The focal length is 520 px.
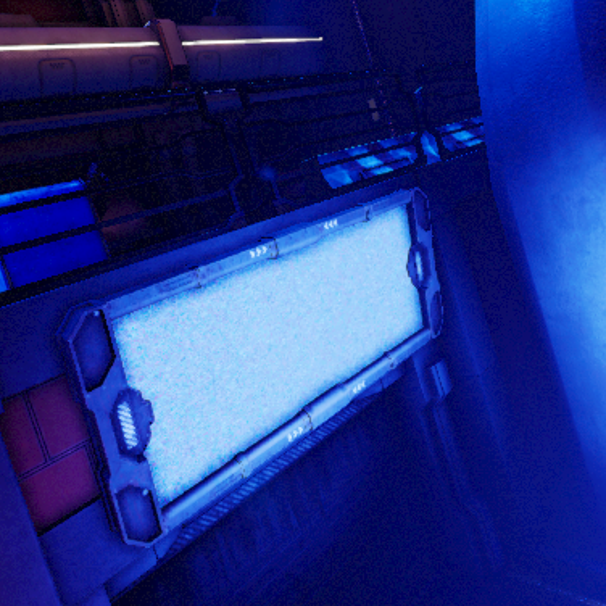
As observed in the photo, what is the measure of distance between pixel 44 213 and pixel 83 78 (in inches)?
234

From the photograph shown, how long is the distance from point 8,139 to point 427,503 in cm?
617

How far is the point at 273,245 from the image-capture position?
3.85m

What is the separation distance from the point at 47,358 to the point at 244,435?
1.54 m

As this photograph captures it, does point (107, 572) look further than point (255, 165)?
No

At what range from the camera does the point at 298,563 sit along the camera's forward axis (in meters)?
5.48

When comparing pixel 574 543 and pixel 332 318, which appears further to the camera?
pixel 574 543

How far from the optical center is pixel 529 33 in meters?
5.39

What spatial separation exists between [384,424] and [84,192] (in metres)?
4.48

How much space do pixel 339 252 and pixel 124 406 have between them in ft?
7.27

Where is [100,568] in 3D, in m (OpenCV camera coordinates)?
(-1.33, 1.70, 3.50)

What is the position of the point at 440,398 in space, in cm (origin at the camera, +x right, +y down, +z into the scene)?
(159, 108, 640)

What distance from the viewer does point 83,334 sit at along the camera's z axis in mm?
2934

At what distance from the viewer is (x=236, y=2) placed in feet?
40.6

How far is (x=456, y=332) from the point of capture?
20.6 ft

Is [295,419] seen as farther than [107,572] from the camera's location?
Yes

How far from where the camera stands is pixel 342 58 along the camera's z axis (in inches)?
490

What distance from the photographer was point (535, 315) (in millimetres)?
6192

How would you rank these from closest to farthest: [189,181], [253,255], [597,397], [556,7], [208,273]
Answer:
[208,273] → [253,255] → [556,7] → [597,397] → [189,181]

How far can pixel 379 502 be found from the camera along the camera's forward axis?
6341 millimetres

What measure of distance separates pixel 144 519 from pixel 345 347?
215 centimetres

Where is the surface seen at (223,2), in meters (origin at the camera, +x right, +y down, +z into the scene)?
(-2.03, -7.61, 12.10)

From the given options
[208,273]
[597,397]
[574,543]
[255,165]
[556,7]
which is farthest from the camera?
[574,543]
